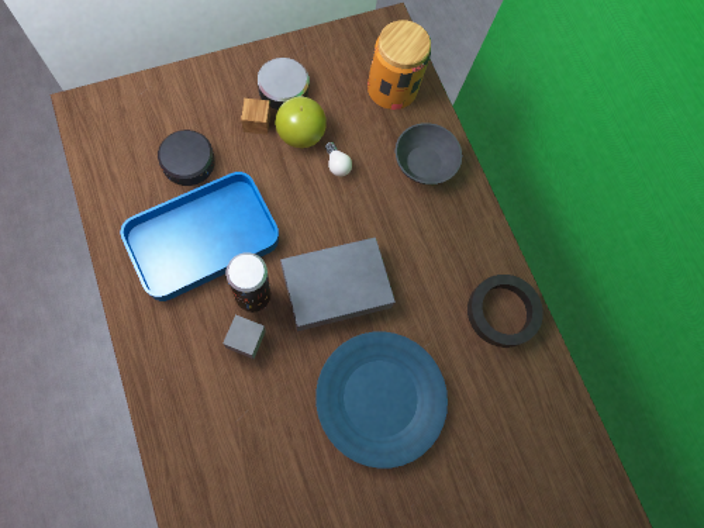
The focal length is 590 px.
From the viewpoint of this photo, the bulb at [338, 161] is 36 inches away.
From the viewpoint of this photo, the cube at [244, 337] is 32 inches away.
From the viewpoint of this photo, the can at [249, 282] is 29 inches away.
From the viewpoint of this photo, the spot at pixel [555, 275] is 53 inches away.
